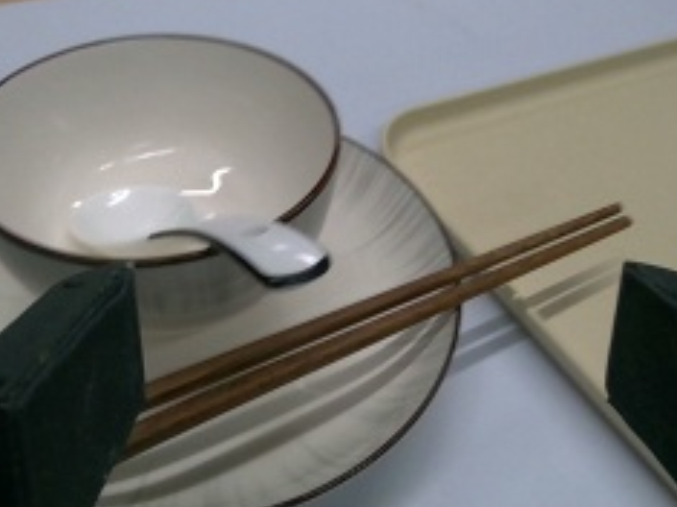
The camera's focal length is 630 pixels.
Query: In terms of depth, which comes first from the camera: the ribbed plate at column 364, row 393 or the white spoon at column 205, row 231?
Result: white spoon
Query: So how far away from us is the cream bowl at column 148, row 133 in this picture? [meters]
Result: 0.232
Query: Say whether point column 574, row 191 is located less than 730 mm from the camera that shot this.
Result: Yes.
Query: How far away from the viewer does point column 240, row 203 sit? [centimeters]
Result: 23.3
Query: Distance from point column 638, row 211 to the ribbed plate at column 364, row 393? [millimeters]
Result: 170
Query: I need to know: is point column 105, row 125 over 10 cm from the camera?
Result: Yes.
